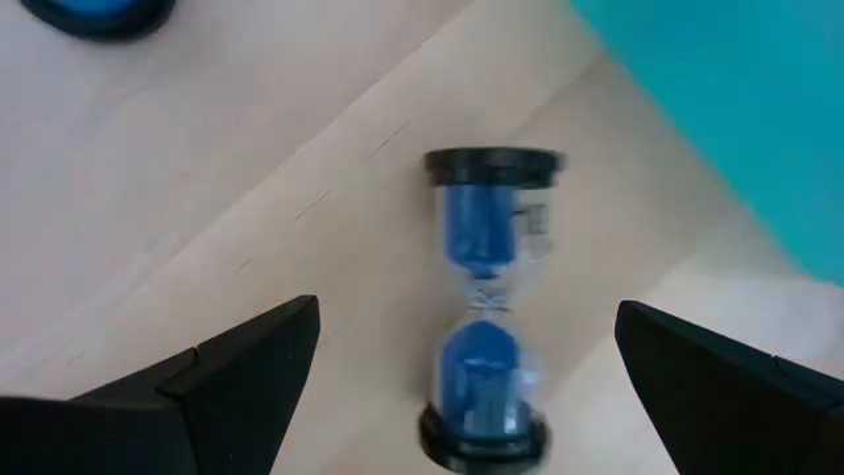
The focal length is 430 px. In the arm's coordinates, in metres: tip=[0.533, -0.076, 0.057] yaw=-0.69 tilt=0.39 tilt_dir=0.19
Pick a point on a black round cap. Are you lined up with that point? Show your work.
Black round cap: at (470, 165)
Going straight down, the gripper lands at: (414, 283)
Gap right in the image ≈ 0.010 m
Gap up in the image ≈ 0.042 m
Image right, in the arm's axes = (cos(yaw), sin(yaw)) = (cos(-0.69), sin(-0.69)) = (0.771, -0.637)
Image up, in the arm's axes = (-sin(yaw), cos(yaw)) = (0.637, 0.771)
Move = gap right × image right + gap up × image up = 0.010 × (0.771, -0.637) + 0.042 × (0.637, 0.771) = (0.034, 0.026) m
New position = tip + move = (0.533, -0.076) + (0.034, 0.026) = (0.567, -0.050) m
Distance to move = √(0.034² + 0.026²) = 0.043 m
Lined up (within 0.02 m)? 0.043 ≥ 0.02, so no
